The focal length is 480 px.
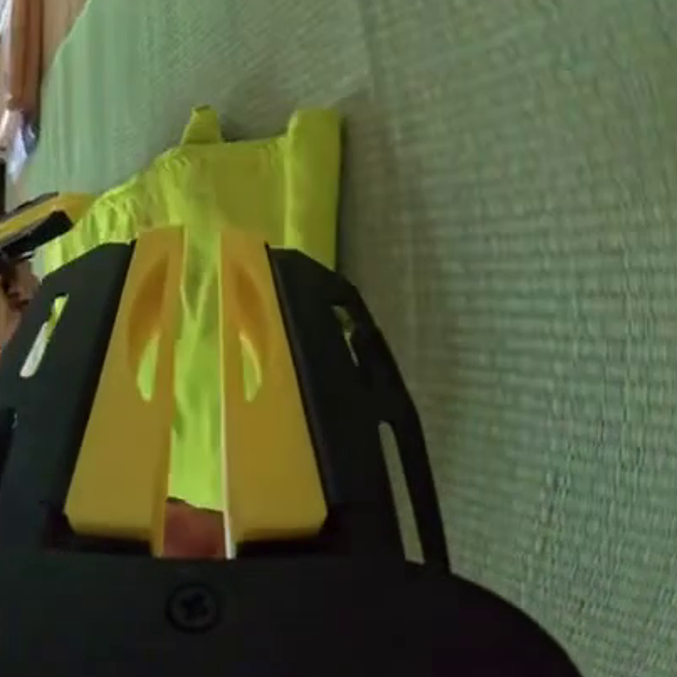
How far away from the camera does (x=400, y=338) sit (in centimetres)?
20.4

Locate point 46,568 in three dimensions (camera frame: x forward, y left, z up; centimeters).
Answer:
(4.7, 3.2, -2.9)

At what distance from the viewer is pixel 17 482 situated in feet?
0.188

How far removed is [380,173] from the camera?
0.644ft

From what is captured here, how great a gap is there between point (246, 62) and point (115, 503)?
0.850 feet

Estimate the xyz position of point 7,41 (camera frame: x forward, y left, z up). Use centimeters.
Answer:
(58.0, 56.4, 52.0)

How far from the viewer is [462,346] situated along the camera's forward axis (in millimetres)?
184

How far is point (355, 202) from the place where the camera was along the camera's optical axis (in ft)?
0.685

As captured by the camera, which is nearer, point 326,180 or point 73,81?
point 326,180

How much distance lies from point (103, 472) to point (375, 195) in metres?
0.167

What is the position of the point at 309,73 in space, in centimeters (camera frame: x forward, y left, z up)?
(21.2, 0.9, 13.0)

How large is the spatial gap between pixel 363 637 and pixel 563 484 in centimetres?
13.4

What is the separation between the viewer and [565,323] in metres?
0.156

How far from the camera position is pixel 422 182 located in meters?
0.184

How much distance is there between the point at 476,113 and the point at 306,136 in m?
0.073

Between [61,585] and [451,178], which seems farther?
[451,178]

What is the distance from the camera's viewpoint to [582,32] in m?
0.128

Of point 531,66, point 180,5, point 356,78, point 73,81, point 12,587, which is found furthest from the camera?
point 73,81

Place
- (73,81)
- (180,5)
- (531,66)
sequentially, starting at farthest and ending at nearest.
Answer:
(73,81), (180,5), (531,66)

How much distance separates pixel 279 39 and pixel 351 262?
0.128 metres

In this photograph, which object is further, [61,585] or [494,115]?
[494,115]

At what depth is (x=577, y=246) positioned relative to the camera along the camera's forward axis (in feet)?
0.487

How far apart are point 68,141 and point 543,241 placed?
596 mm
